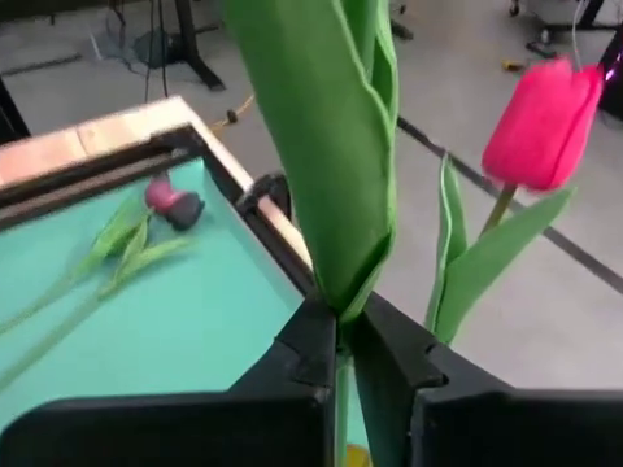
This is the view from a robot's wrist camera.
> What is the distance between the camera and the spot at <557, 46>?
285.2cm
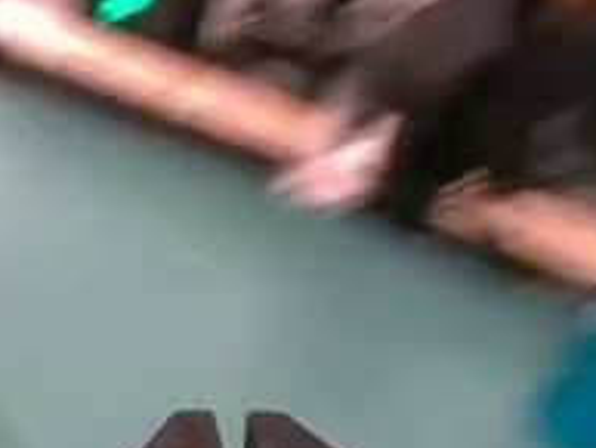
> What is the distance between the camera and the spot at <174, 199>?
69.2cm
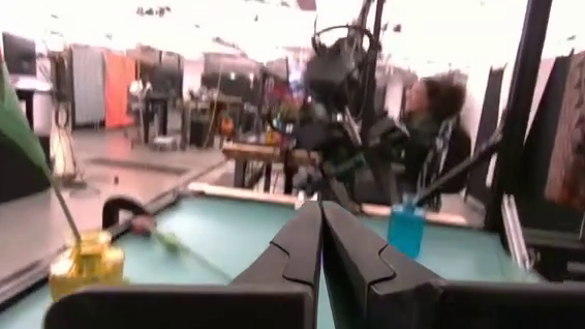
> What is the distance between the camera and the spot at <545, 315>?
3.5cm
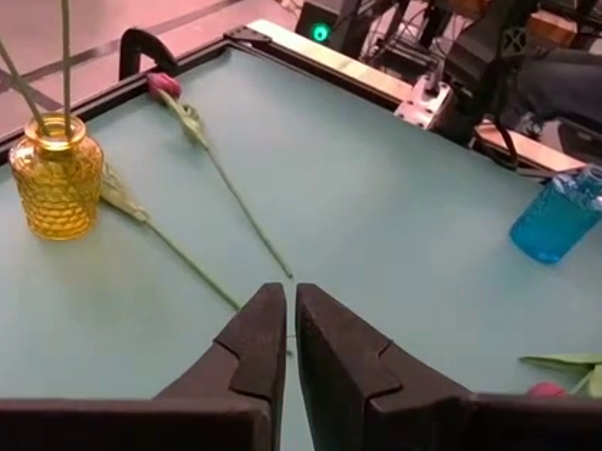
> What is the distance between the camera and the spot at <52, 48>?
225.4cm
